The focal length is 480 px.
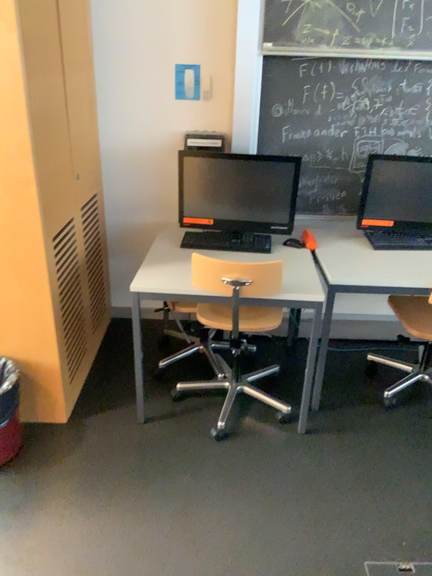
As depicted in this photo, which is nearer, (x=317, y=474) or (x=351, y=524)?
(x=351, y=524)

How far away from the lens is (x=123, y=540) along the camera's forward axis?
172 cm

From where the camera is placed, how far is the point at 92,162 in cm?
253

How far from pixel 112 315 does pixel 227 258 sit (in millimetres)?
1502

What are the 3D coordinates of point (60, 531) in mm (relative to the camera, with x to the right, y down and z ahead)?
(-562, 908, 1743)

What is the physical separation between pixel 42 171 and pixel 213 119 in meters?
1.18

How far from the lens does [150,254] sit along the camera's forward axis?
227 cm

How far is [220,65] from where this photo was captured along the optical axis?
2584 mm

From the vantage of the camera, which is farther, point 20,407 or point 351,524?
point 20,407

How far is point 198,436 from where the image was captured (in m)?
2.22

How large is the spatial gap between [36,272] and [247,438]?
1.19m

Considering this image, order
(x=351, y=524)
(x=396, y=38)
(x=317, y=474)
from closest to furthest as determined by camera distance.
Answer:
(x=351, y=524) → (x=317, y=474) → (x=396, y=38)

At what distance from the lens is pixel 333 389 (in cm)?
254

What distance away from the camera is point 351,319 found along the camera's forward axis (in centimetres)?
317

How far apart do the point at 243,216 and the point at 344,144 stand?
2.40 feet

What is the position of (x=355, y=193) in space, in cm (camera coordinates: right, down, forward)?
(81, -51, 276)

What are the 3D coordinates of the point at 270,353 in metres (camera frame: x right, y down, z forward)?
(0.33, 0.43, 2.86)

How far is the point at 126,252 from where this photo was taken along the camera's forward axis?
3.06 metres

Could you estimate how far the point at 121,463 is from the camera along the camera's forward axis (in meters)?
2.04

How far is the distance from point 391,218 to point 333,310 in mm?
908

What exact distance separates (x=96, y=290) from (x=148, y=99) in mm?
1110

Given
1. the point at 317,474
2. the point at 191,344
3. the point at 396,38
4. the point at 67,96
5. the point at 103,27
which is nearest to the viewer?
the point at 317,474
